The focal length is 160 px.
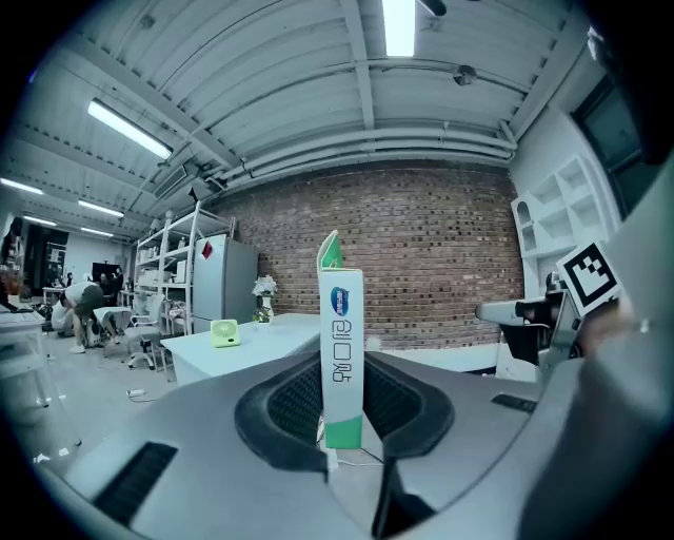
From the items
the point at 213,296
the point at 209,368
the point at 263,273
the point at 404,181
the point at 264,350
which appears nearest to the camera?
the point at 209,368

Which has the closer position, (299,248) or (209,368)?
(209,368)

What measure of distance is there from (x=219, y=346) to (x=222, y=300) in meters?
0.926

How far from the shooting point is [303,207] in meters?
1.848

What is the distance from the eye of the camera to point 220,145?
1.521m

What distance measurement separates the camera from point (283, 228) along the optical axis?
1880mm

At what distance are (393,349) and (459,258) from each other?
1.169 m

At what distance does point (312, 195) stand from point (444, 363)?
2.257m

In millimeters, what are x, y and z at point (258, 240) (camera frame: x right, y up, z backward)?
(-1056, 387, -1951)

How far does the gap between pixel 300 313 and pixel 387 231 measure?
4.114 ft

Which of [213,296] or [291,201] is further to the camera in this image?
[291,201]

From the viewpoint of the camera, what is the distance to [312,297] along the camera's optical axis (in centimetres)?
172.4

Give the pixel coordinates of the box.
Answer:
[342,348]

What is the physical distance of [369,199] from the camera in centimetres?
168.2

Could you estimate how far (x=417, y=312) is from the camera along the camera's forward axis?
148.0 cm

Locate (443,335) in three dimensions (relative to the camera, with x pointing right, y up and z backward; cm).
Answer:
(108.2, -67.6, -139.9)

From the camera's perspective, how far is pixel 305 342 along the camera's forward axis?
778 millimetres

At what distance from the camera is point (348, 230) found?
1702 millimetres
